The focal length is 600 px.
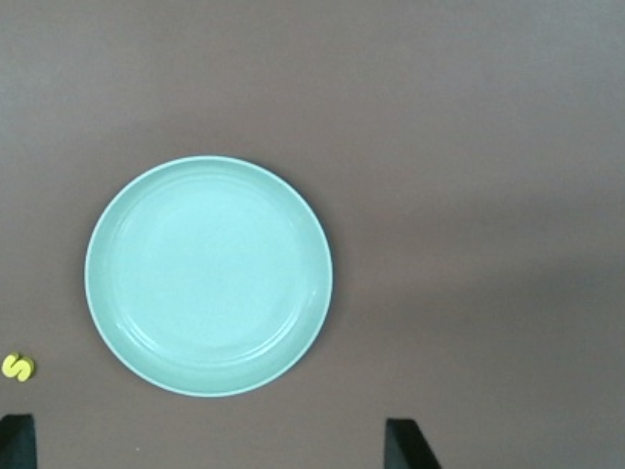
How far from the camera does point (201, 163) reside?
0.461 m

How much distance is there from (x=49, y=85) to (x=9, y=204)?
0.343 ft

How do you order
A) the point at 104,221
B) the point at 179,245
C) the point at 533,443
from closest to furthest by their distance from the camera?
the point at 104,221 < the point at 179,245 < the point at 533,443

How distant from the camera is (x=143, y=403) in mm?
512

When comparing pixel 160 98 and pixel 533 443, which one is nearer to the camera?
pixel 160 98

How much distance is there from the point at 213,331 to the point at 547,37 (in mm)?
363

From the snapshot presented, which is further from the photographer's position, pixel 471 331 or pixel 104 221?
pixel 471 331

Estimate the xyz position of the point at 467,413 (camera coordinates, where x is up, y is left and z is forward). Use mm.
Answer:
(-157, -135, 541)

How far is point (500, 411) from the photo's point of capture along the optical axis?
1.782 feet

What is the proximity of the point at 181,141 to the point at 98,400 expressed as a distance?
0.238 metres

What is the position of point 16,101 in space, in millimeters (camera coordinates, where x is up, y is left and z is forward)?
(107, 240, 455)

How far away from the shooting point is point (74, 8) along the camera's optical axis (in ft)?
1.466

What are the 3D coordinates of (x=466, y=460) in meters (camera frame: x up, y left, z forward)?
(-0.201, -0.136, 0.549)

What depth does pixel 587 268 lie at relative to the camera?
527 millimetres

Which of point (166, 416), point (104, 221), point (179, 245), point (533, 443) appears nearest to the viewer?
point (104, 221)

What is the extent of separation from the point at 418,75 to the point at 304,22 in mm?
102

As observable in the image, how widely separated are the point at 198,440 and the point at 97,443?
9.0cm

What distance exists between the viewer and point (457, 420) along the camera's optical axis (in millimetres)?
541

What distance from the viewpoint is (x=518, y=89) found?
19.42 inches

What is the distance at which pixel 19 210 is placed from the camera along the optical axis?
1.546ft

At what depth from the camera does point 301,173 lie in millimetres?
488

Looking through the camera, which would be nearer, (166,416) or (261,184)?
(261,184)

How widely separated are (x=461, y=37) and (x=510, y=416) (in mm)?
328
